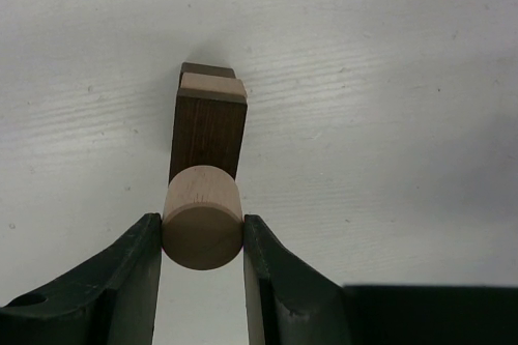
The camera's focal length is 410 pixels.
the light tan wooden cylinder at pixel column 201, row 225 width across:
1.1 in
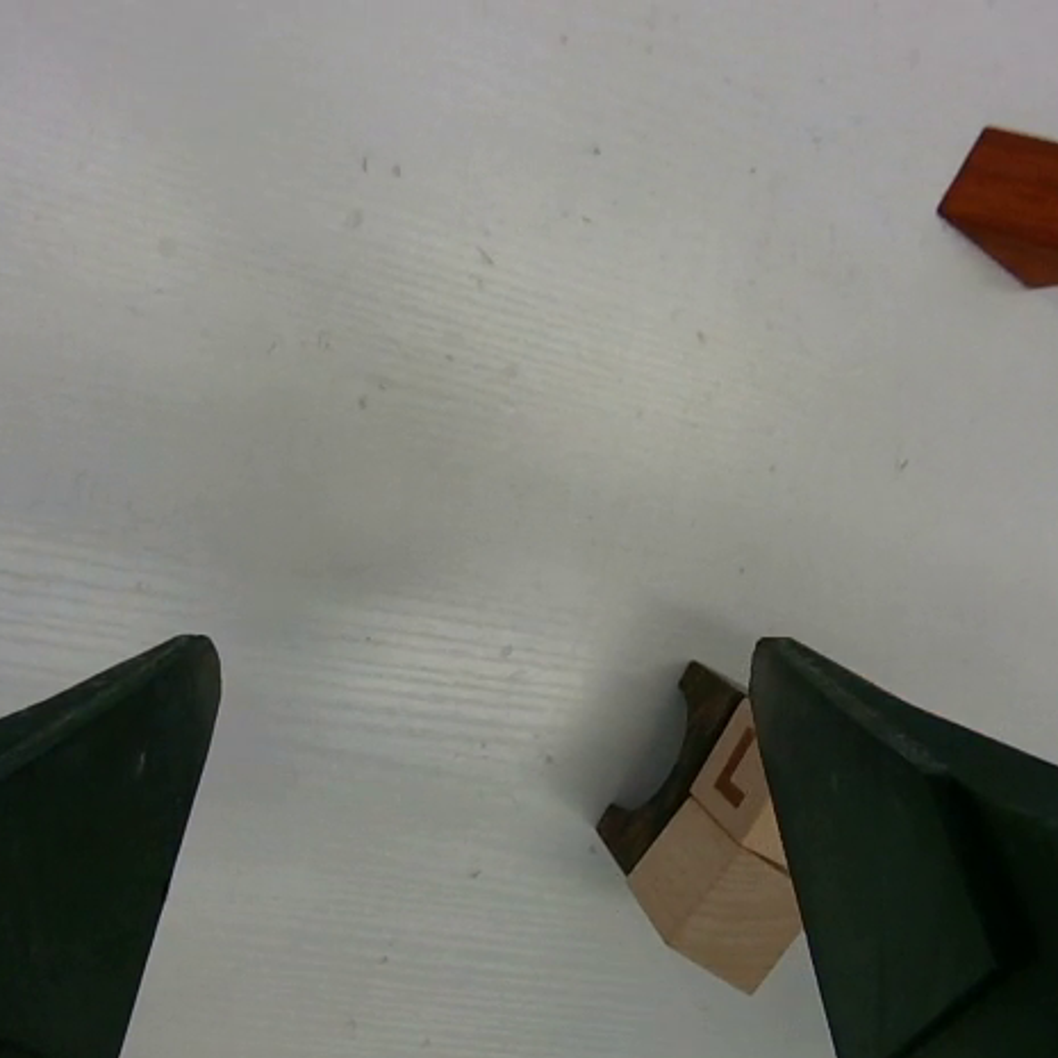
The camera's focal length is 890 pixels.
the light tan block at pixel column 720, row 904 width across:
1.6 in
